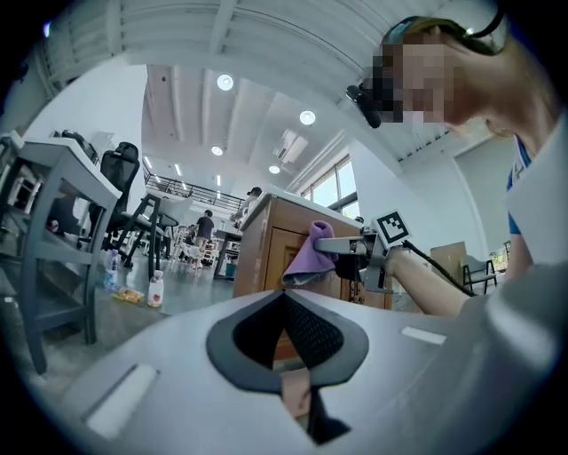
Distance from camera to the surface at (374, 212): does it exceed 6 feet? yes
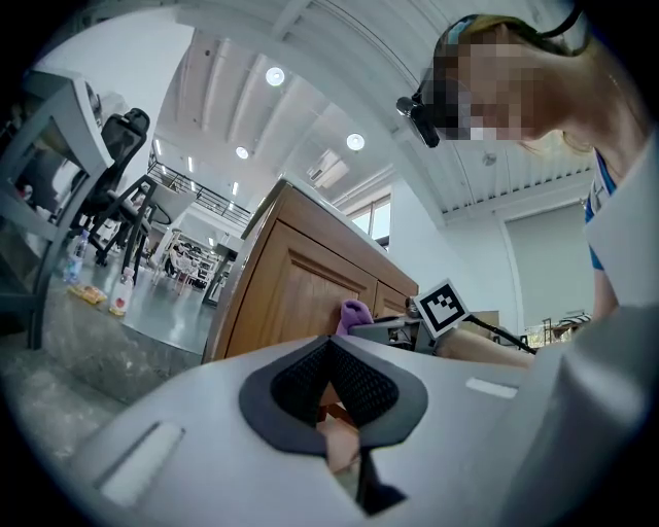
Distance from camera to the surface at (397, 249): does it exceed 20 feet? no
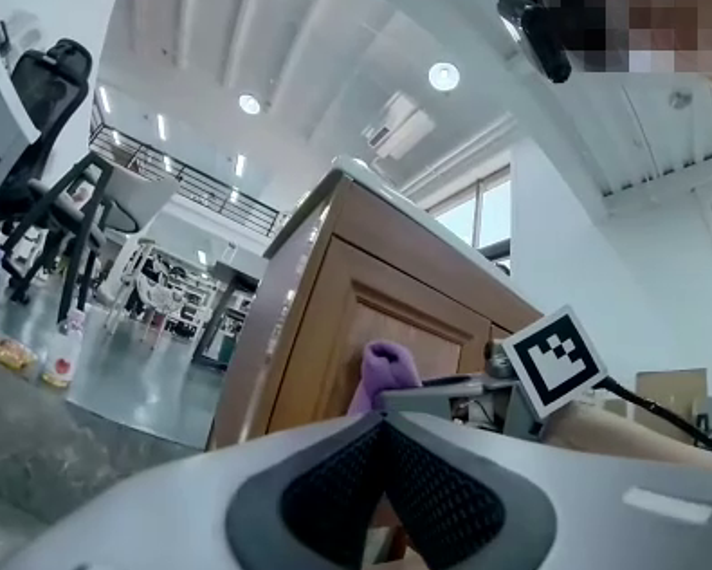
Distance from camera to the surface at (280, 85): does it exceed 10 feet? yes
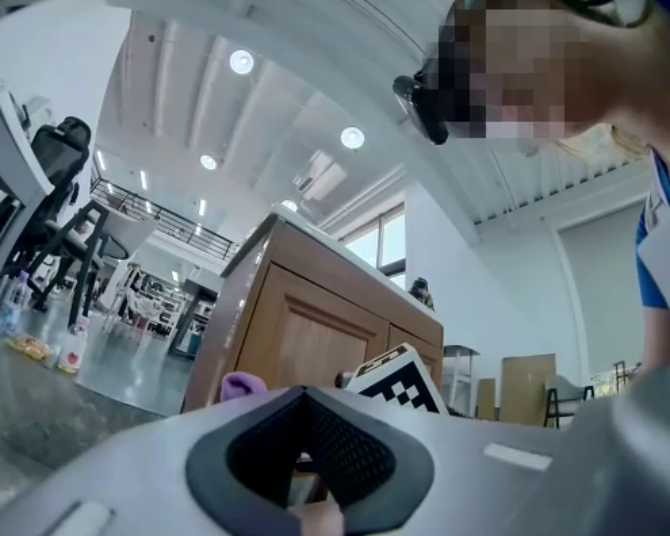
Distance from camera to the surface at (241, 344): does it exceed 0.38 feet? yes
